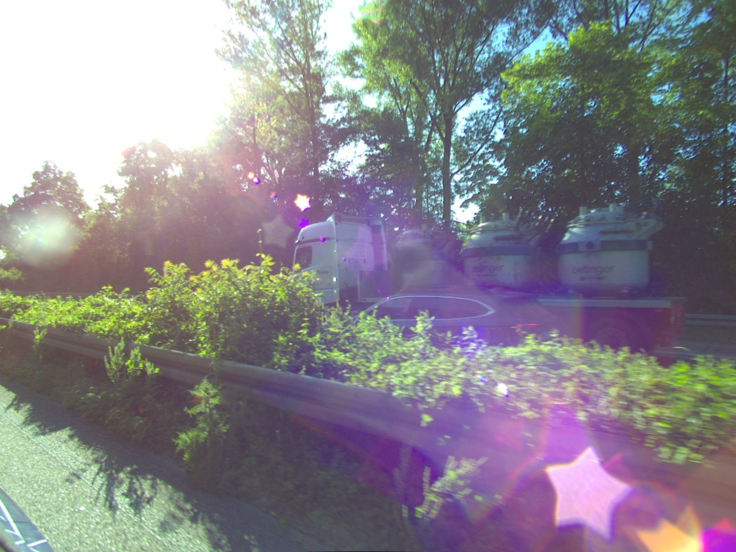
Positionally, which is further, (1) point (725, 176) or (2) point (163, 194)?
(2) point (163, 194)

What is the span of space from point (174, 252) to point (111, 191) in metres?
13.8

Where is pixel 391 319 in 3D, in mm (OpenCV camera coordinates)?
(247, 444, 4812)

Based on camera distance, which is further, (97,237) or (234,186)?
(97,237)

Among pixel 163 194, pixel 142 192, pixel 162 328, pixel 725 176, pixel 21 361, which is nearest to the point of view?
pixel 162 328

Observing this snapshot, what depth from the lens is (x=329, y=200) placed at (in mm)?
36172

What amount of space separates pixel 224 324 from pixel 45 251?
64.6 metres

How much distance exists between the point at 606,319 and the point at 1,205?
78.7m

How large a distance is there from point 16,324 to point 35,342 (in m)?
1.21

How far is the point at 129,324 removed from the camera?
6.12 meters

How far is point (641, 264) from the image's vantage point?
9.63 meters

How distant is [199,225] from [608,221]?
34.7 metres

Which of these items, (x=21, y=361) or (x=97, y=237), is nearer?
(x=21, y=361)

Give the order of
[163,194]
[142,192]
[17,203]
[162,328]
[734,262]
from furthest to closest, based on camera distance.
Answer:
[17,203] > [142,192] > [163,194] > [734,262] > [162,328]

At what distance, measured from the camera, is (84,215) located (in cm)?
5910

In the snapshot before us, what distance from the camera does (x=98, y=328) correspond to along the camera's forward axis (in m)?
6.27

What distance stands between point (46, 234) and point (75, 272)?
11925 mm

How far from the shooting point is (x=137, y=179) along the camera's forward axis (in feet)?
129

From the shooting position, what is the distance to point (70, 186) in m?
62.1

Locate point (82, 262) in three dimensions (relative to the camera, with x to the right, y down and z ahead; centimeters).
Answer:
(-3088, -141, 4927)

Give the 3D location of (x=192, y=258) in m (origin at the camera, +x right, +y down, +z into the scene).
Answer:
(-13.83, -1.36, 35.96)

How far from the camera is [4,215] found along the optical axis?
5850cm

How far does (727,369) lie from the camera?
2719mm
